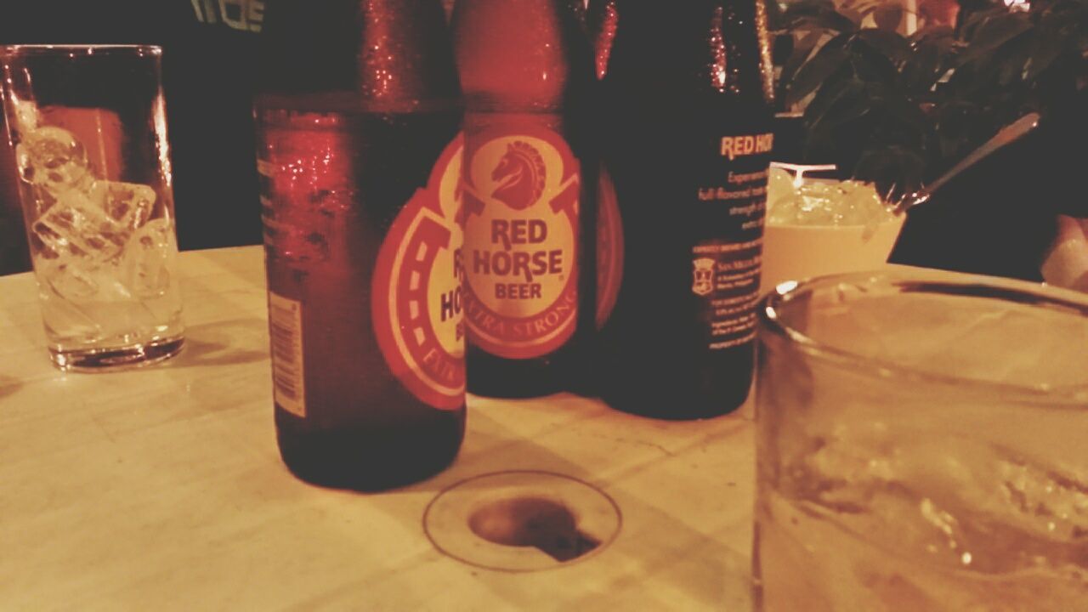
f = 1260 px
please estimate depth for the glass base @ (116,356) Around 50.1 centimeters.
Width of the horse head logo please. Around 1.9 centimeters.
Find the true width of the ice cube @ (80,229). Around 2.4 centimeters.
